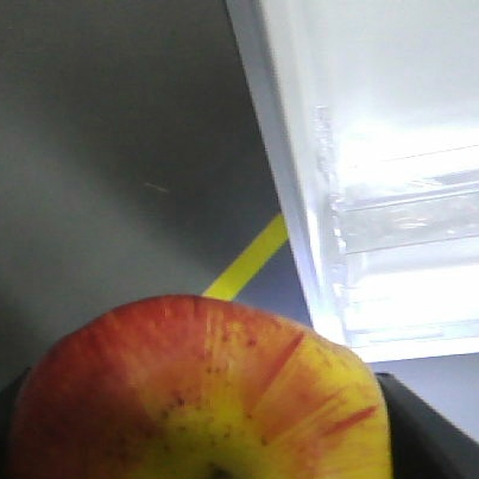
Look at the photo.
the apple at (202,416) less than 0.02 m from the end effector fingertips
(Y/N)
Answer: N.
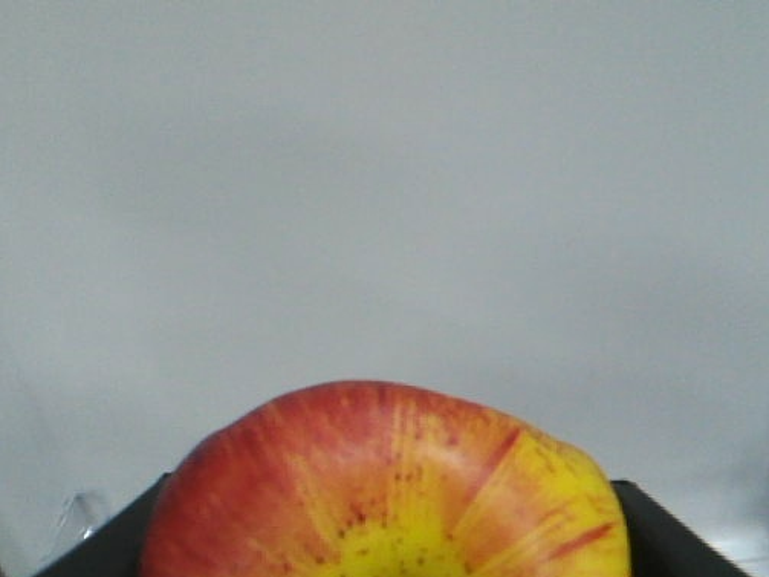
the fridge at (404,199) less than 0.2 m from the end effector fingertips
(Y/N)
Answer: Y.
